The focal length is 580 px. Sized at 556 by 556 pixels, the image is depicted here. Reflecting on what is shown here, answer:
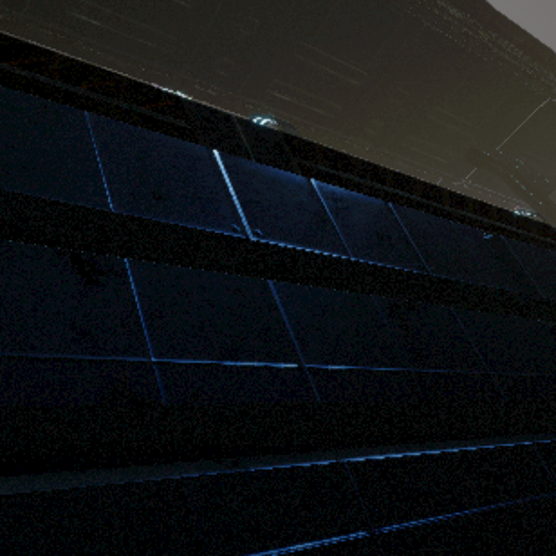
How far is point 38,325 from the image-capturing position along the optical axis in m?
1.88

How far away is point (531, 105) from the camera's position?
2238cm

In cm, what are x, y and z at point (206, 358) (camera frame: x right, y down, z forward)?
(-29, 32, 224)

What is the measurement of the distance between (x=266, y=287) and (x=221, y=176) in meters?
0.78

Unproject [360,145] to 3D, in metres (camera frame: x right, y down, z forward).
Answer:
(2.73, -4.44, 20.92)

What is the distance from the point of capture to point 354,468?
91.2 inches

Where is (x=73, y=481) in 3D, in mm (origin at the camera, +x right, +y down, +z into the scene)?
(-616, 609, 1626)

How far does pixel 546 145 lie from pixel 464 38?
791cm

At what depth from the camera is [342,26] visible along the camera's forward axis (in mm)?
16869

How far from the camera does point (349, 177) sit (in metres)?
5.64

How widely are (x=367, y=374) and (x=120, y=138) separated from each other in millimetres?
1668

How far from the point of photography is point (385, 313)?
3266mm

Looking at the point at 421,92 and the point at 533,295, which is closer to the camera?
the point at 533,295

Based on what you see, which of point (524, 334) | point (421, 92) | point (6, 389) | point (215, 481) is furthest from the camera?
point (421, 92)

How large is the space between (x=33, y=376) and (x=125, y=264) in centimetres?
70

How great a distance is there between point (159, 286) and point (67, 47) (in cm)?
1497

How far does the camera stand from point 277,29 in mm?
16194

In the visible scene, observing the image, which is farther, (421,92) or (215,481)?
(421,92)

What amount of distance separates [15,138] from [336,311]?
1692 mm

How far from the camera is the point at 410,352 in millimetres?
3148

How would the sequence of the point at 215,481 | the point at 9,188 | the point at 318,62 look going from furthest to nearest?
the point at 318,62, the point at 9,188, the point at 215,481

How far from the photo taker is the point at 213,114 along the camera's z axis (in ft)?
15.9

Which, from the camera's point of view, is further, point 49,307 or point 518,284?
point 518,284
